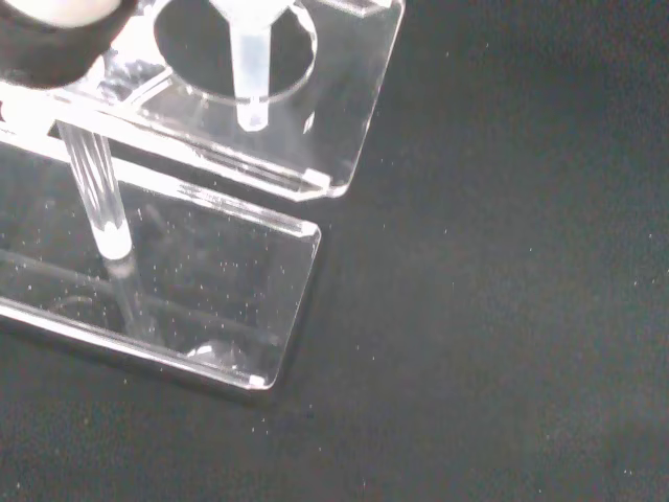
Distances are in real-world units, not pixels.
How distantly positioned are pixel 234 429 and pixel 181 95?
187mm

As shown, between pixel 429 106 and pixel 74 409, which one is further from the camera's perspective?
pixel 429 106

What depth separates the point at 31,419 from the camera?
294 millimetres

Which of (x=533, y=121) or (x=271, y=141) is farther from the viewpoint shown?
(x=533, y=121)

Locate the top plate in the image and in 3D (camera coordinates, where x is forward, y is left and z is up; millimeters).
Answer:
(344, 116), at (177, -2, 38)

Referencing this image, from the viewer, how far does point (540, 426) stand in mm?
336

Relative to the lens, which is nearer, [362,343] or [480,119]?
[362,343]

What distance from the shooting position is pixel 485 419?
33.2 cm

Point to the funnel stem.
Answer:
(251, 73)

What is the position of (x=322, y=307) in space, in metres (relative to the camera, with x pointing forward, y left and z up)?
(0.342, 0.008, -0.030)

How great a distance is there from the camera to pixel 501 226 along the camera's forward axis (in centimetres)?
38.5

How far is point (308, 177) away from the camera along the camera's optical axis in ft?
0.551

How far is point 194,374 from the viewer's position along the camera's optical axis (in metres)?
0.315

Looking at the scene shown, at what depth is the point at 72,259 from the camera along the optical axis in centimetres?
32.8

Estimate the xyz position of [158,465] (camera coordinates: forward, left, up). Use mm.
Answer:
(295, 82, -98)

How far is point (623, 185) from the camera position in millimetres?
415

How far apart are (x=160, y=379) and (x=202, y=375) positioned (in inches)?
0.78

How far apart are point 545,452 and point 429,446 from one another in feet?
0.202
